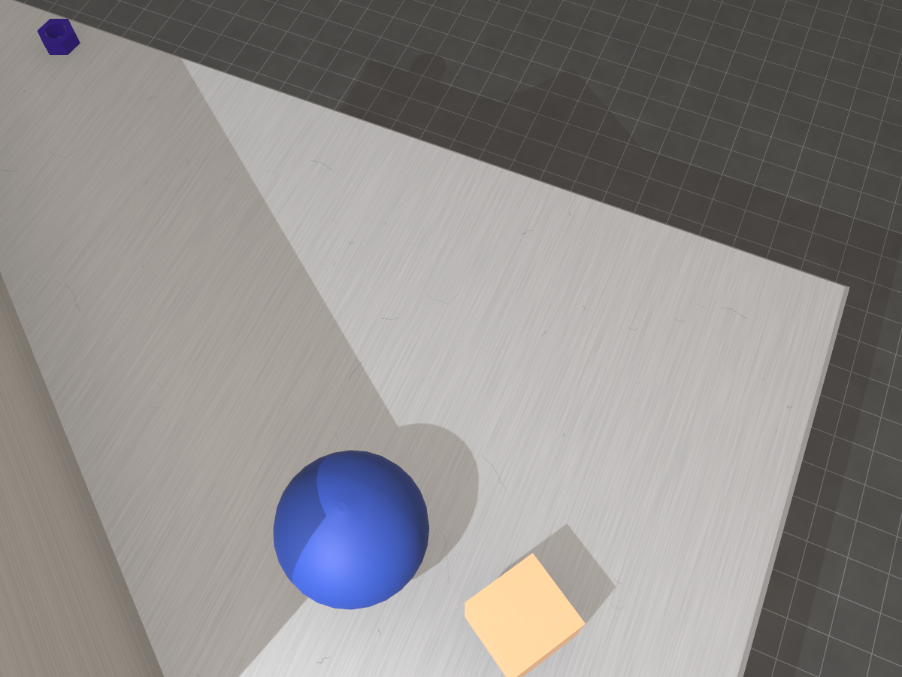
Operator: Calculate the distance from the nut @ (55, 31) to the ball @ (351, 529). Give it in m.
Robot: 0.255
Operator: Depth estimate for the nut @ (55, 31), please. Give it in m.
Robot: 0.355
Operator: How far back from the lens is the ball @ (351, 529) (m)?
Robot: 0.223
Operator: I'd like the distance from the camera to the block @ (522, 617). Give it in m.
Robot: 0.231
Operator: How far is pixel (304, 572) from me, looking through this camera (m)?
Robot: 0.226
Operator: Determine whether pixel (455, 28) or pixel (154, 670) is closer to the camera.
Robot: pixel (154, 670)
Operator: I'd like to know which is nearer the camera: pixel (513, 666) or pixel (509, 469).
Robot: pixel (513, 666)
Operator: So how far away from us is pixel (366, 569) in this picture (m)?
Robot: 0.224
